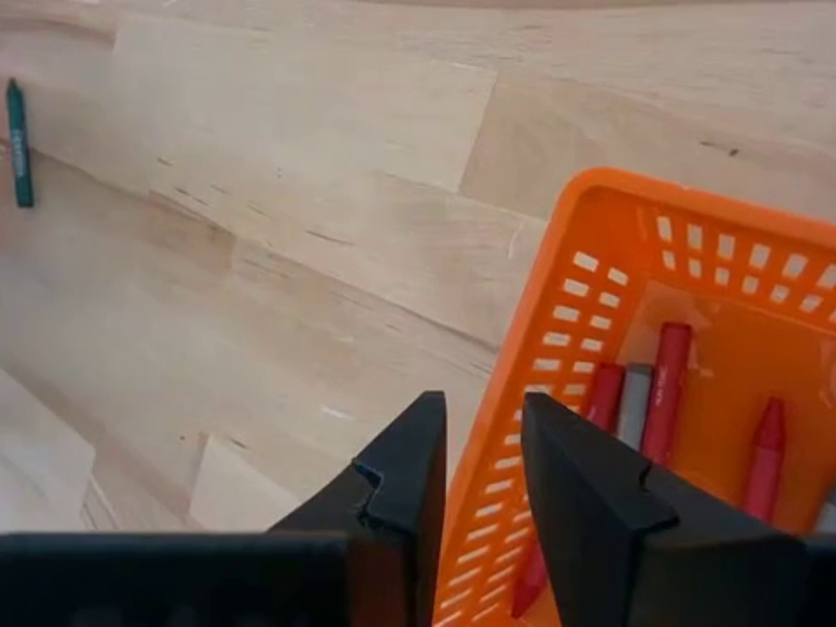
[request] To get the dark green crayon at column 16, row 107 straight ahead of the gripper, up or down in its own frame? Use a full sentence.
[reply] For pointing at the dark green crayon at column 16, row 107, the required vertical shift in the end effector's frame is up.
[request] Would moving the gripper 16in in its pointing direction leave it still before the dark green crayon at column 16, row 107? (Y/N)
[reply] N.
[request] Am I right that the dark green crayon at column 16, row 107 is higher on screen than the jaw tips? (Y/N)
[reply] Y.
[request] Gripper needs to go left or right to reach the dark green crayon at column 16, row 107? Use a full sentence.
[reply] Aligning the TCP with the dark green crayon at column 16, row 107 requires a shift to the left.
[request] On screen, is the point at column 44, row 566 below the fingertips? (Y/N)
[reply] Y.
